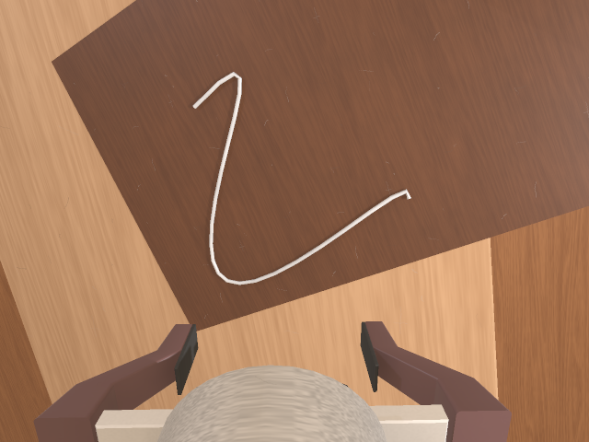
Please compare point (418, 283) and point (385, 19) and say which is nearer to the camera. Point (385, 19).
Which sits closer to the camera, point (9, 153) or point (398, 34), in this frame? Point (398, 34).
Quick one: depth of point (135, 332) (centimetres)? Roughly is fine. 46 cm.
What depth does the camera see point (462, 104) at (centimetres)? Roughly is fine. 31 cm.
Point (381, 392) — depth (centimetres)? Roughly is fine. 40 cm.
